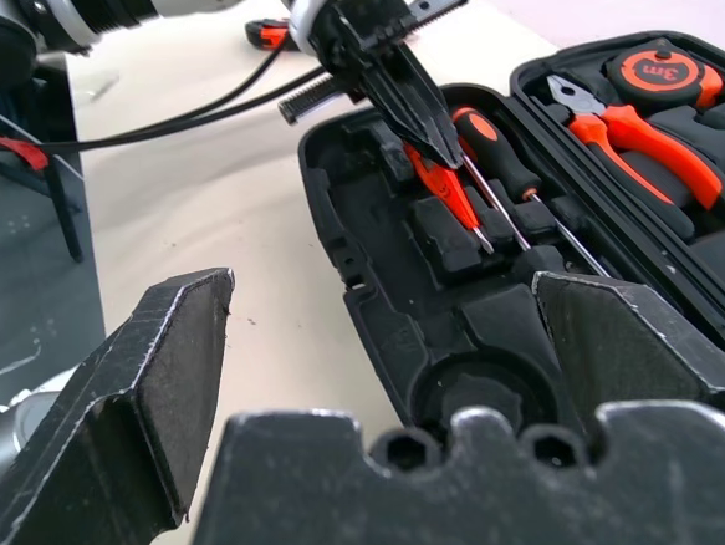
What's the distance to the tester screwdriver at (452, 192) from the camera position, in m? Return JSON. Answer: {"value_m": 0.270}
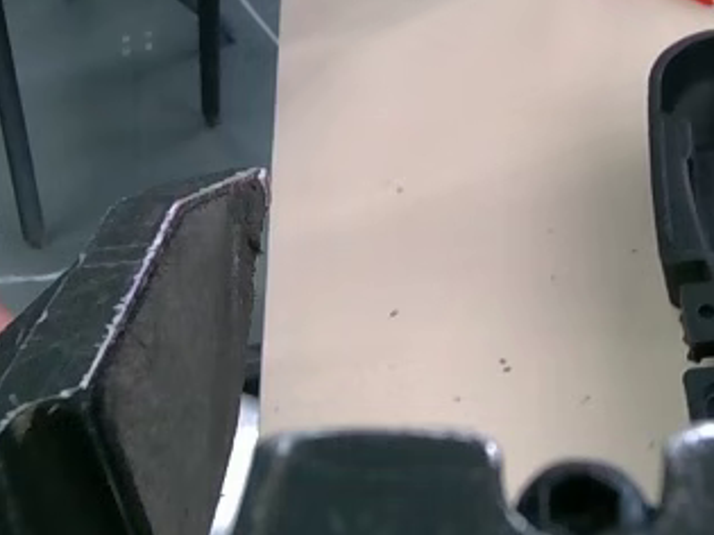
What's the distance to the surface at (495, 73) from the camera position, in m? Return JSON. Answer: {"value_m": 0.357}
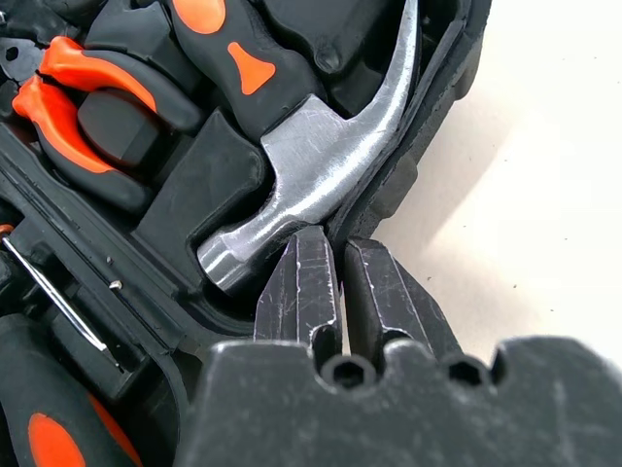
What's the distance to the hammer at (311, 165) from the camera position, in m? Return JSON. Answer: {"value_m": 0.114}
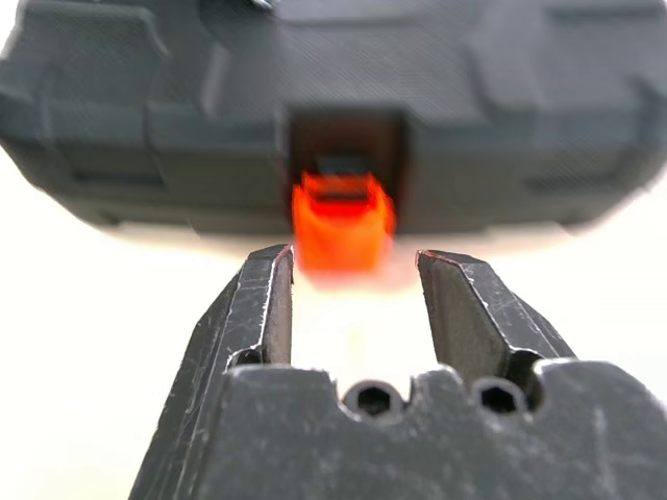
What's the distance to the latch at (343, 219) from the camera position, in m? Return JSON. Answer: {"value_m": 0.128}
